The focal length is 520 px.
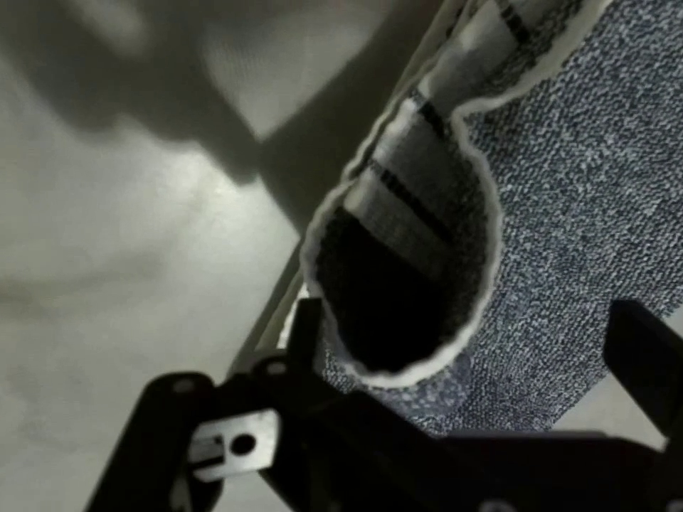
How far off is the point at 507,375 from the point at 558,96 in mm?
144

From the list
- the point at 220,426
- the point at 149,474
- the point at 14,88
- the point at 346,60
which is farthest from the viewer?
the point at 346,60

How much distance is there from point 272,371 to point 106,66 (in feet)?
0.345

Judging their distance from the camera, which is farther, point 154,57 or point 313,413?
point 154,57

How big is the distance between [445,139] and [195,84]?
82mm

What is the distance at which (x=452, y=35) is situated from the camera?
163 mm

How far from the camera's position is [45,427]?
222 millimetres

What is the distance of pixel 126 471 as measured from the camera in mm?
86

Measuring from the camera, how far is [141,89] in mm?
163

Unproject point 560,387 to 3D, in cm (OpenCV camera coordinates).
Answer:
(11.8, 7.2, 27.6)

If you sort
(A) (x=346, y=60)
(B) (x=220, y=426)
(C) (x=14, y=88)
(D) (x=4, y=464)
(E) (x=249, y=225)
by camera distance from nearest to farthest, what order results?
(B) (x=220, y=426) < (C) (x=14, y=88) < (A) (x=346, y=60) < (E) (x=249, y=225) < (D) (x=4, y=464)

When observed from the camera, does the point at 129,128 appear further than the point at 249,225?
No

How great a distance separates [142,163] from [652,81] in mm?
182

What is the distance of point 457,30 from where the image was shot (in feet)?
0.530

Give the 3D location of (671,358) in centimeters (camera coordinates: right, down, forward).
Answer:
(8.0, 2.5, 12.3)

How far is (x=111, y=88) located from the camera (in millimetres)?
160

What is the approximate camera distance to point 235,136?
0.180 metres

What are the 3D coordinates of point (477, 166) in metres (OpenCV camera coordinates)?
(0.043, -0.029, 0.165)

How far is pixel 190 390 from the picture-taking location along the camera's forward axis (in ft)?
0.351

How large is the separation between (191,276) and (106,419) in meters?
0.081

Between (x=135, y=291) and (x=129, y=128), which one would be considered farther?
(x=135, y=291)

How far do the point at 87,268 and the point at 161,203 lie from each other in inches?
1.40

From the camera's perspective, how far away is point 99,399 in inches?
8.79
